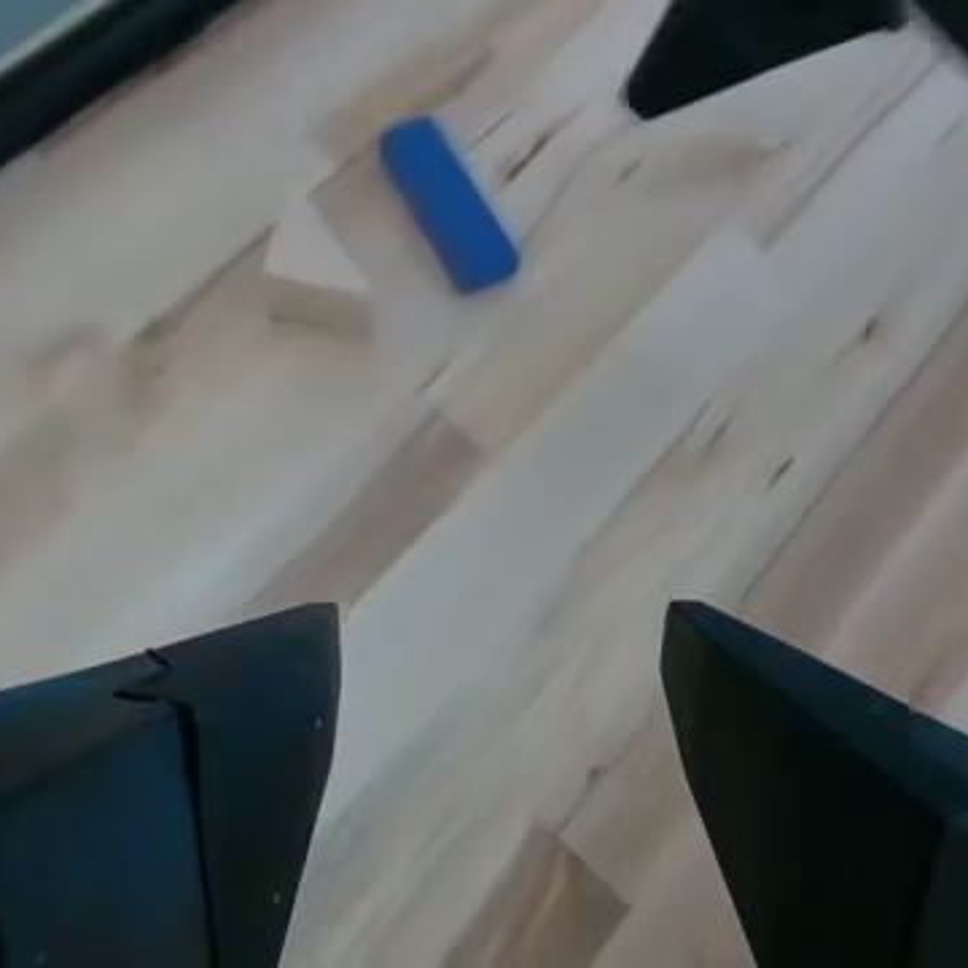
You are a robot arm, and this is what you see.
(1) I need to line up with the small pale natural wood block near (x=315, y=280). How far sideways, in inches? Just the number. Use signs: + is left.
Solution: 1.9
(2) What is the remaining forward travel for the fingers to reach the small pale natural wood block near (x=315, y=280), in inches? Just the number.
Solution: 8.7
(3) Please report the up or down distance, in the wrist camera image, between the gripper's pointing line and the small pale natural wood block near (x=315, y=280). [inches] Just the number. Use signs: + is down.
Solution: -0.8
